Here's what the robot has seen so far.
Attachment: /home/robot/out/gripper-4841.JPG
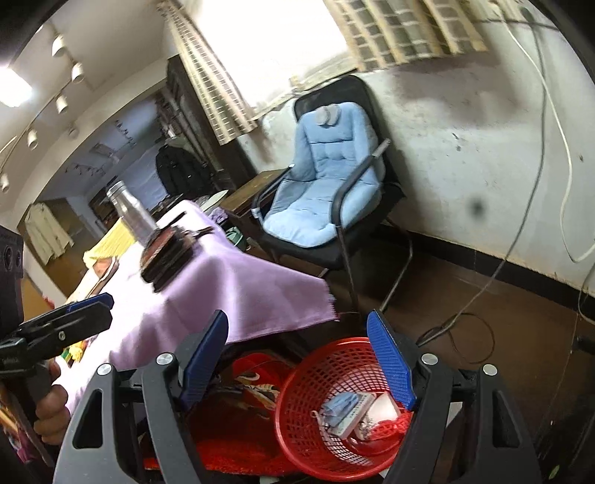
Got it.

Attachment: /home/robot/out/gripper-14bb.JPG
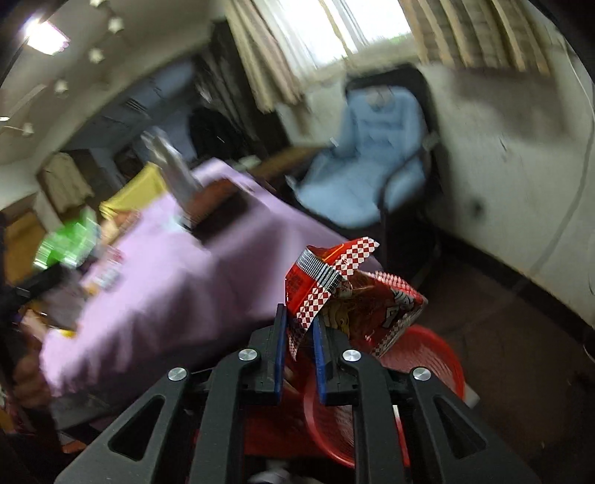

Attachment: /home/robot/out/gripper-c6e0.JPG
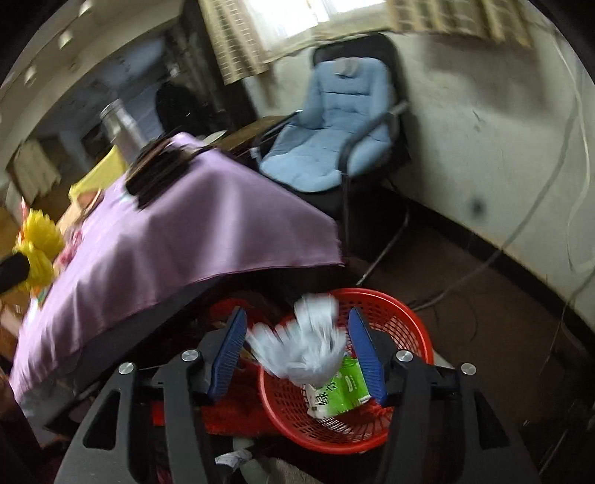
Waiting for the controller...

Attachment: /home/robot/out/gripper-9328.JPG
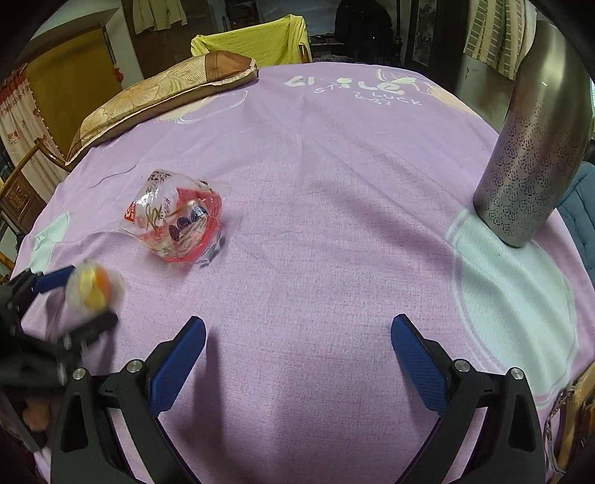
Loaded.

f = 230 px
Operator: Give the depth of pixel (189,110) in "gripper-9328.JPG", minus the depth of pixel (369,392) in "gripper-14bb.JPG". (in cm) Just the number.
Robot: 30.0
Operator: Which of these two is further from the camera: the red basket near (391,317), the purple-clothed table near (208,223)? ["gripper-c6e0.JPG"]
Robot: red basket
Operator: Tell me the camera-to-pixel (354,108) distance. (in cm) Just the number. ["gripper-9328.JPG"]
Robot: 26.6
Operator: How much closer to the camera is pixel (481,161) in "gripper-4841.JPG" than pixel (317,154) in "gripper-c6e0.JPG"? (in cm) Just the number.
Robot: 31.1
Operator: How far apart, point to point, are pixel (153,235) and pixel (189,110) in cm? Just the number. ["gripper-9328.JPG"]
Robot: 39.0
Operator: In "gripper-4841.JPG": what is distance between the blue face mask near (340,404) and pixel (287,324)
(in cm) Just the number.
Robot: 19.9
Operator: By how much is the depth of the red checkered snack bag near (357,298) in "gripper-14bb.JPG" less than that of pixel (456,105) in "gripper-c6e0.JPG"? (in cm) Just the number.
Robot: 37.0
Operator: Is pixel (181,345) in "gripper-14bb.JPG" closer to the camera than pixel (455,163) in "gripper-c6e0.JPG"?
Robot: yes
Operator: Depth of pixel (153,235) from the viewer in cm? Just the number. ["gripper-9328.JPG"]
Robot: 12.3
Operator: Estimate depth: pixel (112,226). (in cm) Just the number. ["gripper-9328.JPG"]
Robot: 17.8
